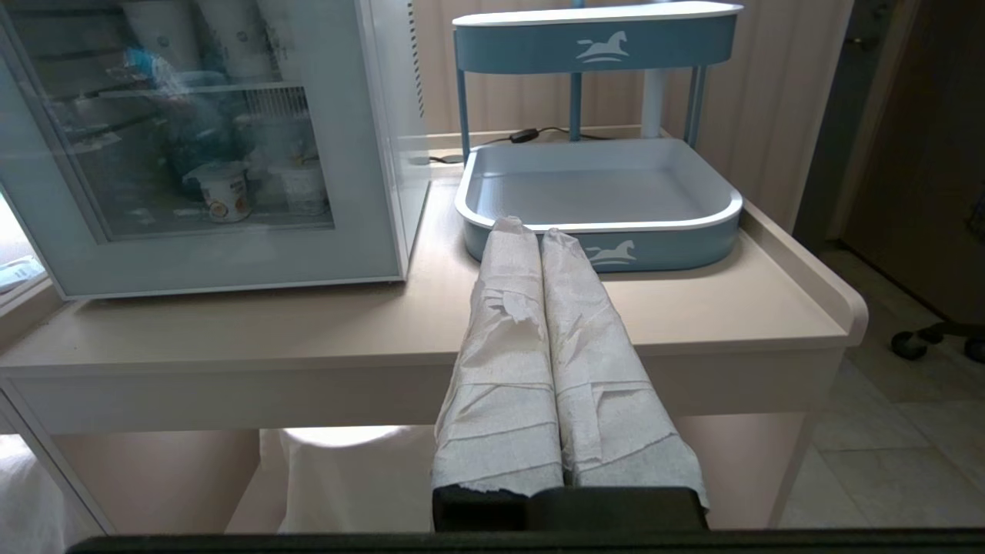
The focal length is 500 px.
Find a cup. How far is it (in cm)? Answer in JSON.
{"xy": [155, 24], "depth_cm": 57.4}
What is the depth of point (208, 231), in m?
0.515
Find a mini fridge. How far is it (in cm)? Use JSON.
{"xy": [128, 85], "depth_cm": 49.7}
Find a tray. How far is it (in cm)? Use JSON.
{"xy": [631, 195], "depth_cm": 74.7}
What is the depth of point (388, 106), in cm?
48.9
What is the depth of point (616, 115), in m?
1.021
